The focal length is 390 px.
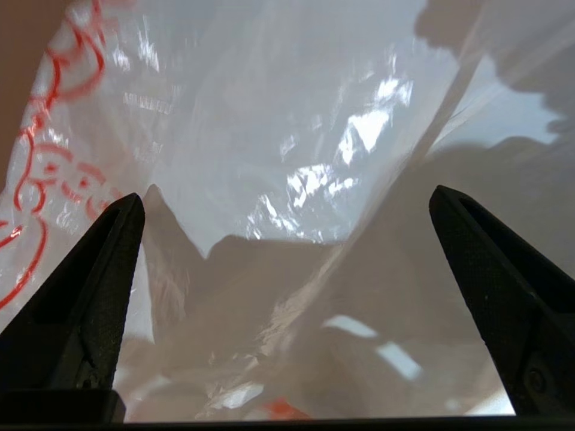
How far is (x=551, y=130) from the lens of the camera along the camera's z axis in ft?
0.62

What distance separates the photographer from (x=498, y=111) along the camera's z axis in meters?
0.20

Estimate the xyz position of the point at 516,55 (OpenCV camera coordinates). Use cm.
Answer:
(10.3, -7.3, 18.8)

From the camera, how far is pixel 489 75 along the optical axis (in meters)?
0.19

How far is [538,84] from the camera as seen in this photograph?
18.8cm

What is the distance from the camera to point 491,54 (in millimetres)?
190

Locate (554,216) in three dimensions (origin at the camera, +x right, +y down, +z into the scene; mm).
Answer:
(126, 1, 197)

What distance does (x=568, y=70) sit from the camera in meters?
0.18

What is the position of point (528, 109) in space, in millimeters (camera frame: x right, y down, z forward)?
(111, -49, 191)

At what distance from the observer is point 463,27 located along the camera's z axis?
189 millimetres

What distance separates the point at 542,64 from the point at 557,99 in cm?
1.7

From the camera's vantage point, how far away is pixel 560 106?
0.19 meters

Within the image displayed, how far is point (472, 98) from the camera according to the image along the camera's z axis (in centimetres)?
19.4

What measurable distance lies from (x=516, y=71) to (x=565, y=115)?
29mm
